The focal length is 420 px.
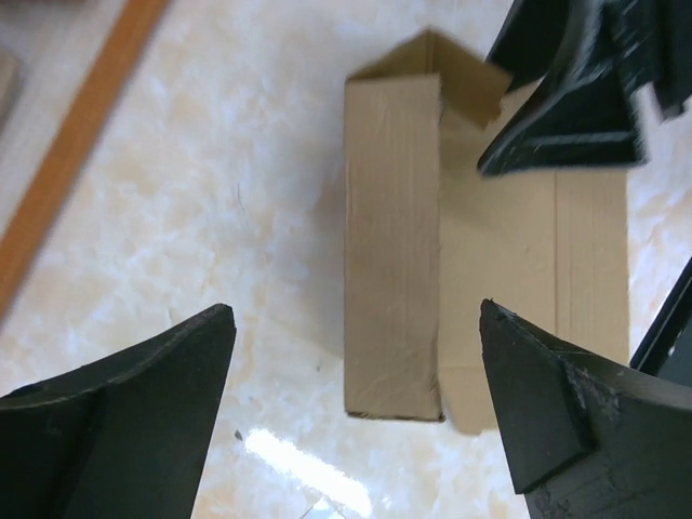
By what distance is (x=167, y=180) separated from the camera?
1.027ft

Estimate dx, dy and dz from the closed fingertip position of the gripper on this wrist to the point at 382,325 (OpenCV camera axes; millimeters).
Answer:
(15, 15, 68)

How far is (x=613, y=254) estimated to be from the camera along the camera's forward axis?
0.308 metres

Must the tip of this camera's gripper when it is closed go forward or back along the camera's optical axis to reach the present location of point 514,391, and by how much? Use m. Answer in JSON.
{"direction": "back", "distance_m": 0.034}

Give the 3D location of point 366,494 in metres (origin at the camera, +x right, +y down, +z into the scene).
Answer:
(0.011, 0.173, 0.310)

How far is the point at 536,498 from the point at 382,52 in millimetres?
302

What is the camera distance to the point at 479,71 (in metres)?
0.230

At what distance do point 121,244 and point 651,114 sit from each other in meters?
0.408

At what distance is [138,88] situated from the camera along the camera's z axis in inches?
12.35

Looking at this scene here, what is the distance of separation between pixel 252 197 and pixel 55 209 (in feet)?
0.467

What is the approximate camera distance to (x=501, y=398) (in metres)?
0.125

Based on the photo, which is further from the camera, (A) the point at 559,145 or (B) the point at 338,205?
(B) the point at 338,205

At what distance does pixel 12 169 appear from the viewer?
31.1 centimetres

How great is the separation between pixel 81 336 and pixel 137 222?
0.095 m

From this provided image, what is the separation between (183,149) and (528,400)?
29.3 cm

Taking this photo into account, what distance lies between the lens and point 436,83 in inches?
8.38

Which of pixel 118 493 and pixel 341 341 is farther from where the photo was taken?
pixel 341 341

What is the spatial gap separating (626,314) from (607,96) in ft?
0.637

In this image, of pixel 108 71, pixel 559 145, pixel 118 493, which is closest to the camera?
pixel 118 493

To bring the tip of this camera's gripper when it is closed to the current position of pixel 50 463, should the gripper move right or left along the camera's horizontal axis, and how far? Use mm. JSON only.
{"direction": "left", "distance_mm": 45}

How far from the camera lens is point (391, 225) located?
8.58 inches

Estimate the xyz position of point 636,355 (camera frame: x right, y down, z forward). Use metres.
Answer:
(0.213, 0.071, 0.312)

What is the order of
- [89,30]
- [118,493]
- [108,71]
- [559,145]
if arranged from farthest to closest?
1. [89,30]
2. [108,71]
3. [559,145]
4. [118,493]

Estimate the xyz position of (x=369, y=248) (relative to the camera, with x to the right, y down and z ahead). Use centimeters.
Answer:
(0.9, -0.6, 22.0)

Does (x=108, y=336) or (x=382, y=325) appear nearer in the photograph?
(x=382, y=325)

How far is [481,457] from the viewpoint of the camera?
12.22 inches

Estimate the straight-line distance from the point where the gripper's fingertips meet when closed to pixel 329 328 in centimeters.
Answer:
16.6
